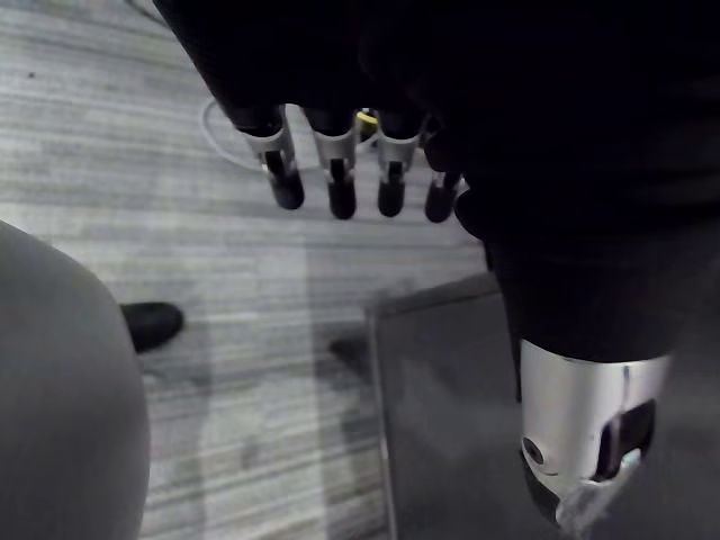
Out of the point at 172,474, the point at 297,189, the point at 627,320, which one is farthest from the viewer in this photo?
the point at 172,474

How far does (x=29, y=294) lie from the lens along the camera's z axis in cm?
16.2

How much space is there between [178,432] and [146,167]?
0.431 metres

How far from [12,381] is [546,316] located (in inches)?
7.37

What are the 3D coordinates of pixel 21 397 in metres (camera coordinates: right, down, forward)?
(-0.135, 0.046, 0.131)

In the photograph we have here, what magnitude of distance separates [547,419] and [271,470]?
1.896 feet

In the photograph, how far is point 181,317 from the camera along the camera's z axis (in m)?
0.535

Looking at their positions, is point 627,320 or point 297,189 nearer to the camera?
point 627,320

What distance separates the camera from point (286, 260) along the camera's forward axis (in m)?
0.620

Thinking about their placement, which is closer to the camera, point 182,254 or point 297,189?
point 297,189

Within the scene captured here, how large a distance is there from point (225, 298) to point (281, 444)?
0.852 feet

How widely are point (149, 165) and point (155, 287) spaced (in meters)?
0.210

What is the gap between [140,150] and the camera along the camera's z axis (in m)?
0.573

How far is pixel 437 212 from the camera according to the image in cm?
16.7

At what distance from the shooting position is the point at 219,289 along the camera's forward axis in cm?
56.8

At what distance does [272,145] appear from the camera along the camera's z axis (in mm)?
132

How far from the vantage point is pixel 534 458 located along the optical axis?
0.087 metres

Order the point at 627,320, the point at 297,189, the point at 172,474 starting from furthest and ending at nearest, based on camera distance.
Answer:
the point at 172,474 → the point at 297,189 → the point at 627,320

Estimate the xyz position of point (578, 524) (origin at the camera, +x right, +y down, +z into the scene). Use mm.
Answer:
(56, 65, 90)

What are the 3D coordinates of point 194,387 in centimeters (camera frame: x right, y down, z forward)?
(-27.0, 16.5, 52.5)

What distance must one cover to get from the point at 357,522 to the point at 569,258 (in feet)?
2.226

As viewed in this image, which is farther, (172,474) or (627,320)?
(172,474)

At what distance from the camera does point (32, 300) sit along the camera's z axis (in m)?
0.161
